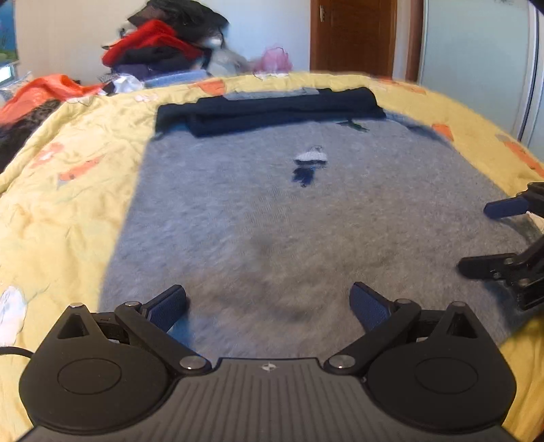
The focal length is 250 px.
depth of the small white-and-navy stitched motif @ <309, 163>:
10 inches.
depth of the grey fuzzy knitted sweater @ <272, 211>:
8 inches.
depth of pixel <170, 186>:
9 inches.
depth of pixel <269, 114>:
14 inches.
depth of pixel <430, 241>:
7 inches.
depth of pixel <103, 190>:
9 inches.
